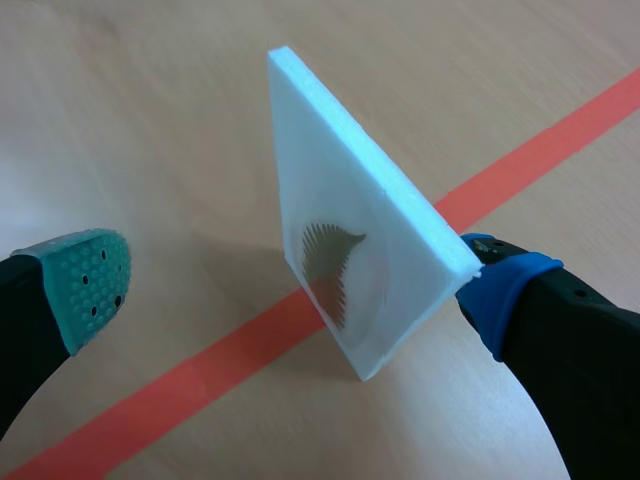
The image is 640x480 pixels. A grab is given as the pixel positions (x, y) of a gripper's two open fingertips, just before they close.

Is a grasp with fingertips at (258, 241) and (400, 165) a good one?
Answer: Yes

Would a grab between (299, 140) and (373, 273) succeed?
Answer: No

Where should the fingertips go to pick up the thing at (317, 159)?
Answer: [[257, 249], [418, 181]]

